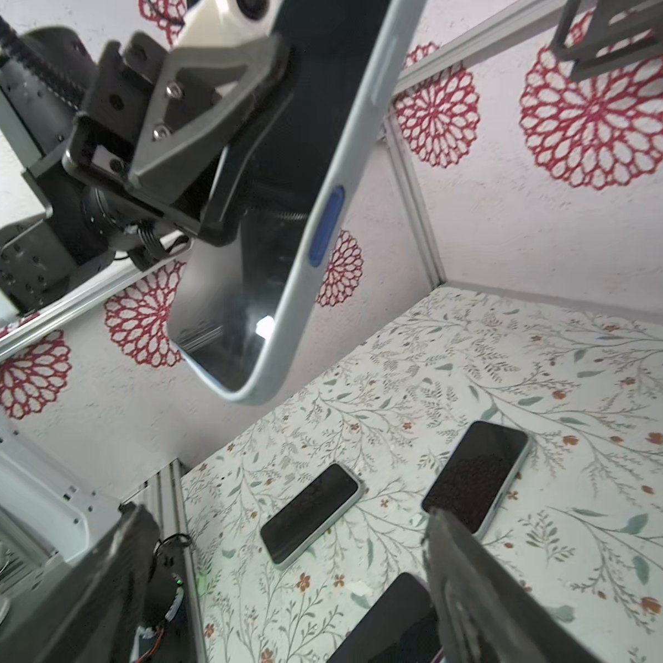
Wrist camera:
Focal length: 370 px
The length of the phone at pixel (332, 493) is what (mm)? A rough figure will do. Reply in plain English.
Answer: I'd put the phone at pixel (332, 493) at 150 mm.
What's the depth of the phone at pixel (332, 493) in this frame (mm)? A rough figure will do. Reply in plain English.
Answer: About 517 mm from the camera.
What is the depth value of the dark blue side button (mm)? A rough figure will do. Reply in plain English.
Answer: Depth: 99 mm.
